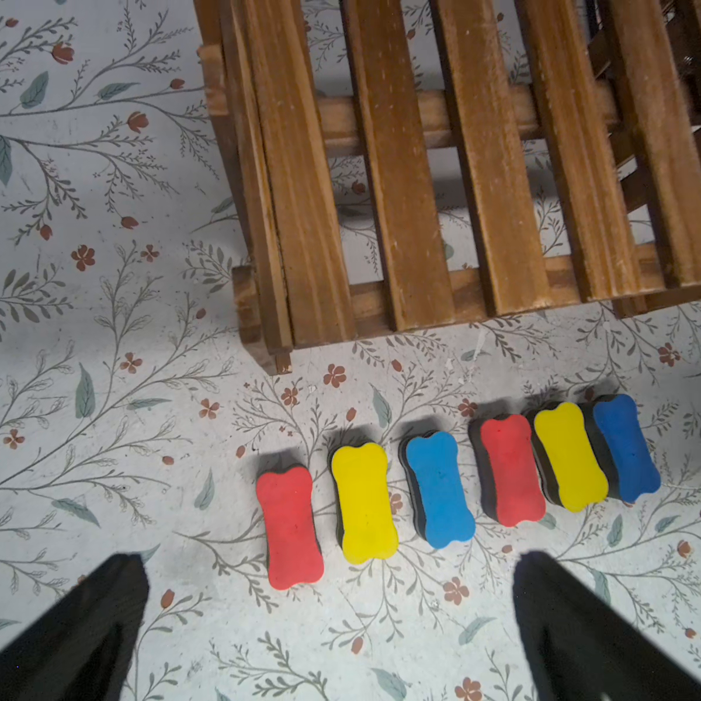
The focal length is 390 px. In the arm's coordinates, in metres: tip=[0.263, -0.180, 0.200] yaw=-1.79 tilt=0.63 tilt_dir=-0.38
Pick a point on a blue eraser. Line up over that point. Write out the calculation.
Blue eraser: pixel (446, 521)
Going straight down, the gripper lands at: (294, 473)
Gap right in the picture ≈ 0.103 m
Gap up in the picture ≈ -0.032 m
Picture right, in the arm's axes = (cos(yaw), sin(yaw)) = (cos(-1.79), sin(-1.79)) = (-0.217, -0.976)
Picture up, in the arm's axes = (-sin(yaw), cos(yaw)) = (0.976, -0.217)
Move = gap right * picture right + gap up * picture up = 0.103 * (-0.217, -0.976) + (-0.032) * (0.976, -0.217) = (-0.054, -0.094) m
New position = tip + move = (0.263, -0.180) + (-0.054, -0.094) = (0.209, -0.274) m
Distance to move = sqrt((-0.054)^2 + (-0.094)^2) = 0.108 m
Already lined up (within 0.02 m)? 0.108 >= 0.02, so no
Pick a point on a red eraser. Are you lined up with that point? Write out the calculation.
Red eraser: pixel (283, 488)
Going straight down, the gripper lands at: (294, 473)
Gap right in the picture ≈ -0.007 m
Gap up in the picture ≈ -0.009 m
Picture right, in the arm's axes = (cos(yaw), sin(yaw)) = (cos(-1.79), sin(-1.79)) = (-0.217, -0.976)
Picture up, in the arm's axes = (-sin(yaw), cos(yaw)) = (0.976, -0.217)
Move = gap right * picture right + gap up * picture up = -0.007 * (-0.217, -0.976) + (-0.009) * (0.976, -0.217) = (-0.007, 0.009) m
New position = tip + move = (0.263, -0.180) + (-0.007, 0.009) = (0.256, -0.171) m
Distance to move = sqrt((-0.007)^2 + 0.009^2) = 0.011 m
Lined up (within 0.02 m)? 0.011 < 0.02, so yes
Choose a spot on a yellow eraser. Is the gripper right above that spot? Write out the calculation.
Yellow eraser: pixel (368, 534)
Going straight down, the gripper lands at: (294, 473)
Gap right in the picture ≈ 0.048 m
Gap up in the picture ≈ -0.037 m
Picture right, in the arm's axes = (cos(yaw), sin(yaw)) = (cos(-1.79), sin(-1.79)) = (-0.217, -0.976)
Picture up, in the arm's axes = (-sin(yaw), cos(yaw)) = (0.976, -0.217)
Move = gap right * picture right + gap up * picture up = 0.048 * (-0.217, -0.976) + (-0.037) * (0.976, -0.217) = (-0.047, -0.039) m
New position = tip + move = (0.263, -0.180) + (-0.047, -0.039) = (0.216, -0.219) m
Distance to move = sqrt((-0.047)^2 + (-0.039)^2) = 0.061 m
Lined up (within 0.02 m)? 0.061 >= 0.02, so no
